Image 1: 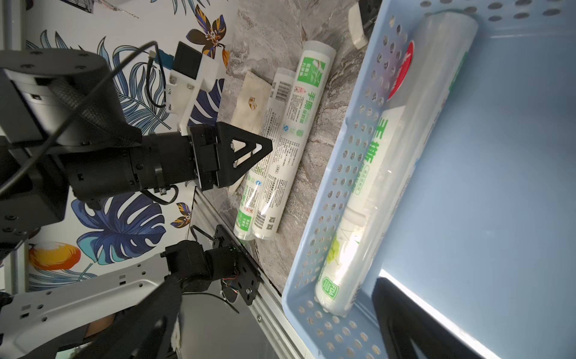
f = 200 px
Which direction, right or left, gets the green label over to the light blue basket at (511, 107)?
right
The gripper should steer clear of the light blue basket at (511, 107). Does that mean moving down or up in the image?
down
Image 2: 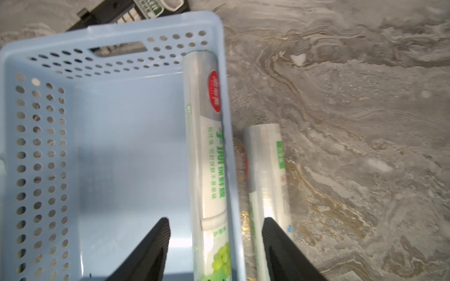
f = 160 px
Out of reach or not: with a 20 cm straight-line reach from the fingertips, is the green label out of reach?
no
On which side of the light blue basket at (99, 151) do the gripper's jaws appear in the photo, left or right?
right
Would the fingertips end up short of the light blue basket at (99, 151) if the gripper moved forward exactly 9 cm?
yes
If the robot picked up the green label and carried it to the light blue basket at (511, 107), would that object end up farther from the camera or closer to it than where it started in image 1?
closer
